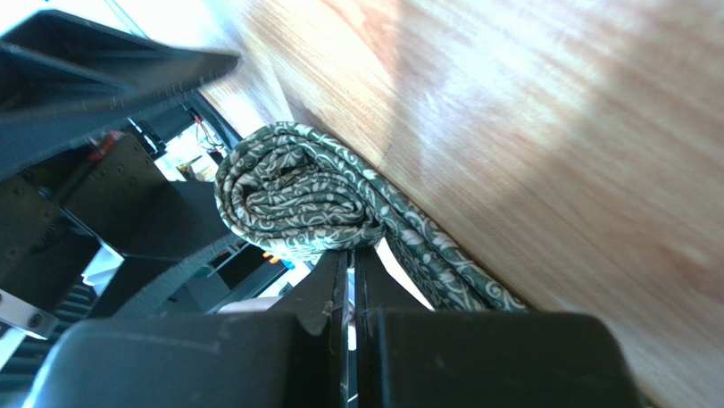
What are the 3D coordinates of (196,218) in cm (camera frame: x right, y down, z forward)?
(-8.4, 0.7, 19.5)

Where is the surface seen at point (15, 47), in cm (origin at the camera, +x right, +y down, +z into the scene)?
(-11.9, -5.4, 12.9)

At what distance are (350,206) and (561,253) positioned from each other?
0.07 metres

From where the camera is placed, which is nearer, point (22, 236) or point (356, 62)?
point (356, 62)

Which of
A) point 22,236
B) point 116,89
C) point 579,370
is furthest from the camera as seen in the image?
point 22,236

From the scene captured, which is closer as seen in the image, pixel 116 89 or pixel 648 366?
pixel 648 366

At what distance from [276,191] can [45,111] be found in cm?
7.7

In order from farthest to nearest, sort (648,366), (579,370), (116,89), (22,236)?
(22,236)
(116,89)
(648,366)
(579,370)

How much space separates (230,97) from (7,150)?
0.14 metres

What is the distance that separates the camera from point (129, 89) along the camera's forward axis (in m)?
0.13

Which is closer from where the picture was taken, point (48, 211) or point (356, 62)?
point (356, 62)

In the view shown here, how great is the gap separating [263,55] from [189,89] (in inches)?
1.20

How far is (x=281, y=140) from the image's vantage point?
13.6 centimetres

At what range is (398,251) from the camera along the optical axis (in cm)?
11.6

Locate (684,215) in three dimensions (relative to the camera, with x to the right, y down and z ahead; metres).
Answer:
(0.034, 0.001, 0.041)

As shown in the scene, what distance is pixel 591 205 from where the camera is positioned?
0.170 feet

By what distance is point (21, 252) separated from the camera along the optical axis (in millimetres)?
154

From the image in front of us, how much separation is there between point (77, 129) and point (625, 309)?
157 millimetres

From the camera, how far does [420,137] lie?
77mm

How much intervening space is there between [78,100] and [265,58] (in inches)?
2.53

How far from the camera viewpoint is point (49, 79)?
0.13 meters

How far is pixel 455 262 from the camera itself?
99 millimetres

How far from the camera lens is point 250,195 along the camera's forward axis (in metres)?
0.14
